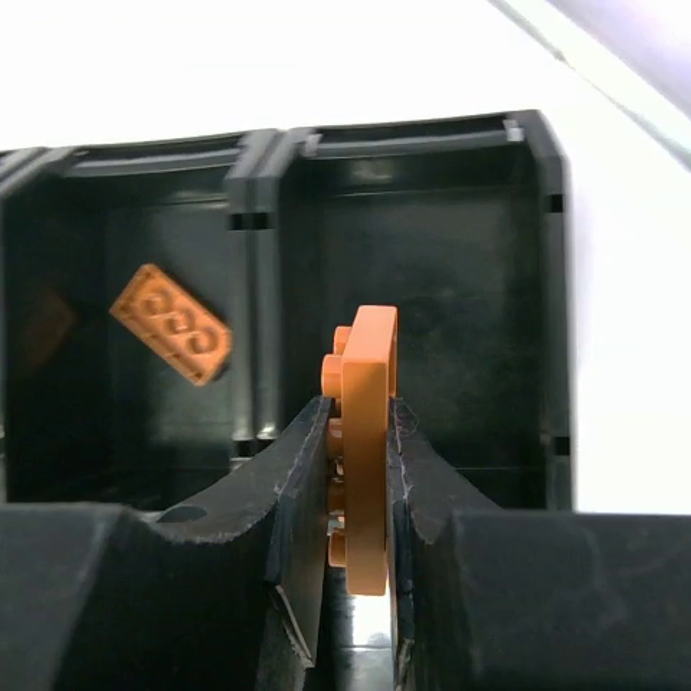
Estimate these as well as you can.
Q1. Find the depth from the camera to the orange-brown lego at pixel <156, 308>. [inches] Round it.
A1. 12 inches

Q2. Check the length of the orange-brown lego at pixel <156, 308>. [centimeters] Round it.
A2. 6 centimeters

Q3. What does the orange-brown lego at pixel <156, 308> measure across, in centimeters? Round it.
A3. 3 centimeters

